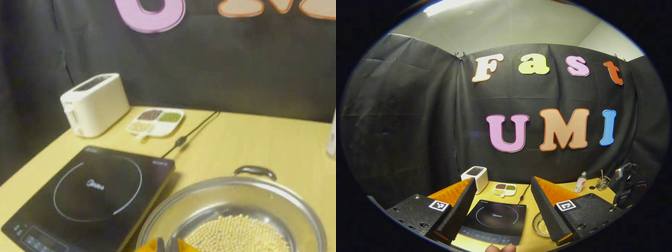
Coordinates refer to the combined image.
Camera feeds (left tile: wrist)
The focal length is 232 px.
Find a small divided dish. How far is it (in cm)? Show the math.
Location: (153, 122)
Endpoints: (130, 123), (180, 123)
Span in pixels = 180 - 130 = 50 px
True span ≈ 16.6 cm
Distance = focal length · true span / span in pixels = 232 · 16.6 / 50 = 77.0 cm
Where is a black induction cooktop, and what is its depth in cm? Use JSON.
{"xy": [94, 199], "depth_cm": 42.3}
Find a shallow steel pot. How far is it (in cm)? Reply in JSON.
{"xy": [278, 220], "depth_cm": 35.2}
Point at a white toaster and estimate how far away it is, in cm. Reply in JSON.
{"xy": [94, 104], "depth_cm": 67.5}
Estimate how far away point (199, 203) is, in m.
0.384
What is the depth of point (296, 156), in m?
0.515
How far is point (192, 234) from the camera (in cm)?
37.2
